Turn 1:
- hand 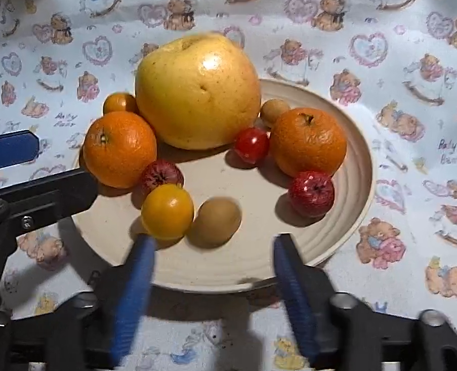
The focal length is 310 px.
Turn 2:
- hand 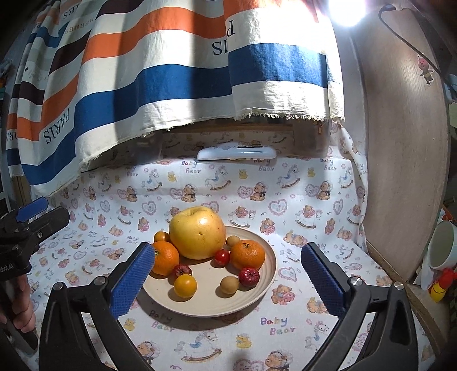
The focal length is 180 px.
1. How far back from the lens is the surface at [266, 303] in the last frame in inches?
7.1 inches.
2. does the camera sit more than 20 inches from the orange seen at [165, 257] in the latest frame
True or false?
False.
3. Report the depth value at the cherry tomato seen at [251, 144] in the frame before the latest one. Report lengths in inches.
7.8 inches.
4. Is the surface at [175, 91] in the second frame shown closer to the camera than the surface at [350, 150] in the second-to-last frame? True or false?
False.
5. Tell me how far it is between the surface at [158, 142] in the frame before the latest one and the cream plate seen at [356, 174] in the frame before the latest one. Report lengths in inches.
5.6 inches.
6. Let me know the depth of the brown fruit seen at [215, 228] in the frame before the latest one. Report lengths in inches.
6.2 inches.
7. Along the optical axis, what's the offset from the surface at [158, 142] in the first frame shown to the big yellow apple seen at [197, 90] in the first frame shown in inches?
-2.0 inches.
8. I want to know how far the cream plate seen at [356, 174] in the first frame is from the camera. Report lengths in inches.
7.2 inches.
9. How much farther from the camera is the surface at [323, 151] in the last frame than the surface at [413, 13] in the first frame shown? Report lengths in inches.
4.0 inches.
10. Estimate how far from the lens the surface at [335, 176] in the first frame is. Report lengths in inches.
7.6 inches.
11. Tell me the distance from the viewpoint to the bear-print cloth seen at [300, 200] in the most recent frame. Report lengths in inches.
12.5 inches.
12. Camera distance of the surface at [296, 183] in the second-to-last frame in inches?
6.6 inches.
